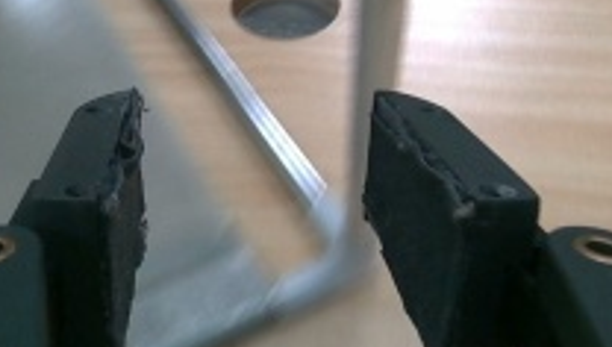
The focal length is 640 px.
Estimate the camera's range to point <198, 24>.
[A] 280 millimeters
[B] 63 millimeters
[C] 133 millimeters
[A] 280 millimeters
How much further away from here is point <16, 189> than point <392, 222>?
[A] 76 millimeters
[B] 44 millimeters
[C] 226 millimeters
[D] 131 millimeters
[D] 131 millimeters
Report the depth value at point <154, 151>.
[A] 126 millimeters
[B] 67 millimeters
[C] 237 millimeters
[C] 237 millimeters
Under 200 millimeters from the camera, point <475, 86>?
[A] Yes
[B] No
[B] No
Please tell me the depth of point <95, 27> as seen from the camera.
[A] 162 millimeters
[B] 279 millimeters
[B] 279 millimeters
